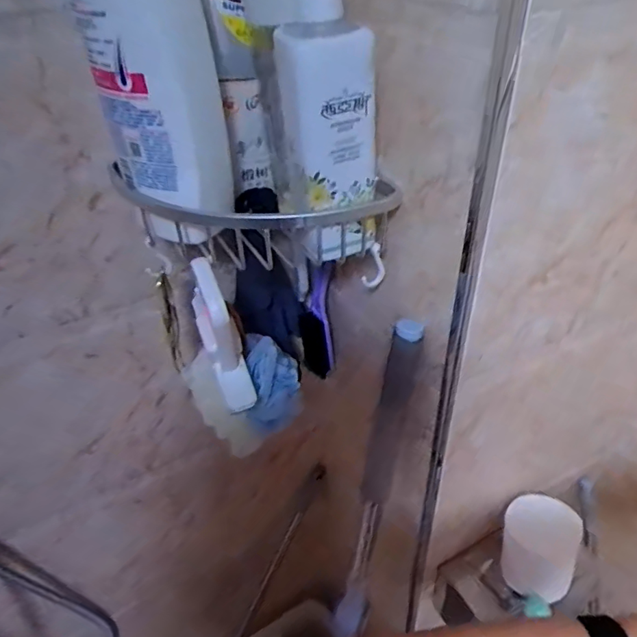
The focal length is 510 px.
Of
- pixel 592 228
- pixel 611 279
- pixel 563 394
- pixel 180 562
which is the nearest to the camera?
pixel 592 228

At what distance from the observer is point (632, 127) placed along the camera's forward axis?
1.237ft

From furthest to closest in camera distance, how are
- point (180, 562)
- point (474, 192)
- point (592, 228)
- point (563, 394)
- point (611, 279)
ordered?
point (180, 562)
point (563, 394)
point (611, 279)
point (592, 228)
point (474, 192)

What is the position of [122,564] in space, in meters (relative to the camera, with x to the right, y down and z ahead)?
(-0.294, 0.371, 0.764)

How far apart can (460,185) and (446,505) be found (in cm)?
39.7

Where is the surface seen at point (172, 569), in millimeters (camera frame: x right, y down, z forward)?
(-237, 407, 823)

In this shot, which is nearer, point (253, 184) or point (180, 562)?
point (253, 184)

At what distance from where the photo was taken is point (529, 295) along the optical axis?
0.44 meters

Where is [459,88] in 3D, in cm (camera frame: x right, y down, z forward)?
(9.3, -15.1, 33.3)

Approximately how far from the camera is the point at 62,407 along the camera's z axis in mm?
574

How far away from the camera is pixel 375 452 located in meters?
0.54

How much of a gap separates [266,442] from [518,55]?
66.7cm

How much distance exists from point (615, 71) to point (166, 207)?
343 millimetres

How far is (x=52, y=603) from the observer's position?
0.71 m

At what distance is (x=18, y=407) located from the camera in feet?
1.80

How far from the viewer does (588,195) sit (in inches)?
15.70

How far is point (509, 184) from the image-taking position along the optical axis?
1.156 ft

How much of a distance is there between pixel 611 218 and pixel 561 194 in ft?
0.28

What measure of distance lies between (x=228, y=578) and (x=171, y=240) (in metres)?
0.67

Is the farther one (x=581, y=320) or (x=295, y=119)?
(x=581, y=320)

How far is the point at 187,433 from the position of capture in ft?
2.31

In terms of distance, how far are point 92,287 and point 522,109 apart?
418 millimetres

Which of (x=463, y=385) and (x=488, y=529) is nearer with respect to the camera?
(x=463, y=385)
